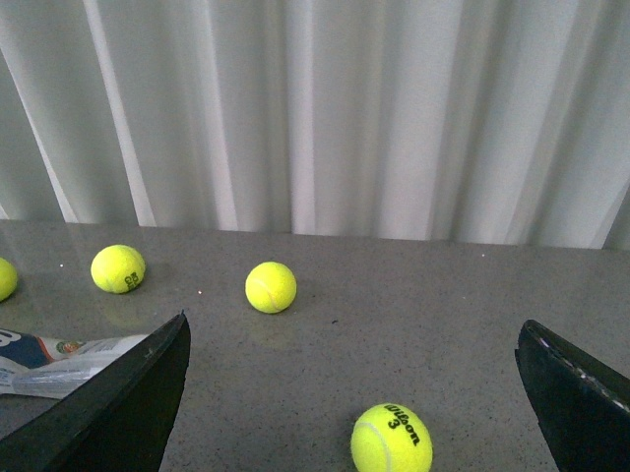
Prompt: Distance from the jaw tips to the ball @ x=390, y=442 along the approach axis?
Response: 4.2in from the fingertips.

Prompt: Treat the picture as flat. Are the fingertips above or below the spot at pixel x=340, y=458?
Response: In the picture, the fingertips are above the spot at pixel x=340, y=458.

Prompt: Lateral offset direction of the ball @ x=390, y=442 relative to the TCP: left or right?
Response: Right, I think.

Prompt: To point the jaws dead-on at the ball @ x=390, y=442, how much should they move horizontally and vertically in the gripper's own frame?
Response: Move 1.9in right and 8.5in down.

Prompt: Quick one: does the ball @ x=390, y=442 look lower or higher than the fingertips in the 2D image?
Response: The ball @ x=390, y=442 is lower in the 2D image.

